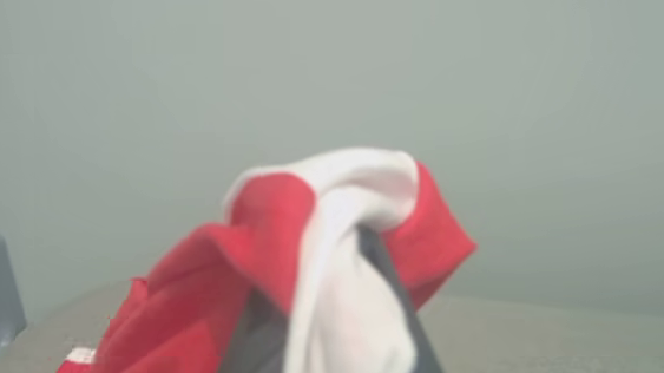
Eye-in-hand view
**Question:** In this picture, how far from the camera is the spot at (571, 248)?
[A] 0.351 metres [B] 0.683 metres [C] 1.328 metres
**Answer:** [B] 0.683 metres

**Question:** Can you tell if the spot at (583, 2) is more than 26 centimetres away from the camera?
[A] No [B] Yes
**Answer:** [B] Yes

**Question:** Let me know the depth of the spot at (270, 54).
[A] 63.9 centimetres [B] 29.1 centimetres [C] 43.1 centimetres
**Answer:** [A] 63.9 centimetres

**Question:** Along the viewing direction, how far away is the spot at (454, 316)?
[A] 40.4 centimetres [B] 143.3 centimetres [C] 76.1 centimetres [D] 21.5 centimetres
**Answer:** [A] 40.4 centimetres

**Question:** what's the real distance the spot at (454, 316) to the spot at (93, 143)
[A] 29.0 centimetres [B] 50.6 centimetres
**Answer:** [B] 50.6 centimetres

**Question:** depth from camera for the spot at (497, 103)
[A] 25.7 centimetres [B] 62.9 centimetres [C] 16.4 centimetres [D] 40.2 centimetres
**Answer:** [B] 62.9 centimetres

